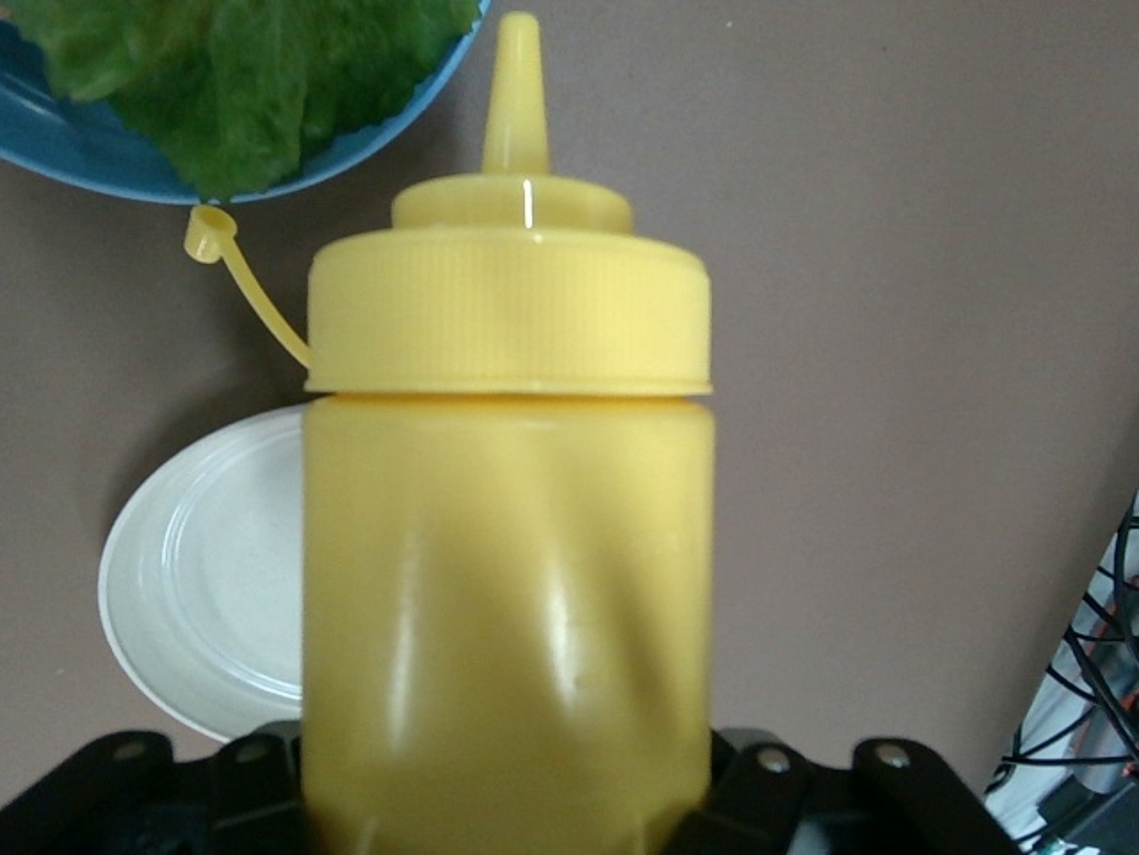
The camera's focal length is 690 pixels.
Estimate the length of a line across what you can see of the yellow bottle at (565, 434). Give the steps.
True span: about 5.2 cm
Edges: (304, 444), (712, 429)
Span in the image = sqrt((712 - 304)^2 + (444 - 429)^2) = 408 px
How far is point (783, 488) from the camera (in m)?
0.36
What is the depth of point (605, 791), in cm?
8.2
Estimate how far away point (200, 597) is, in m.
0.30
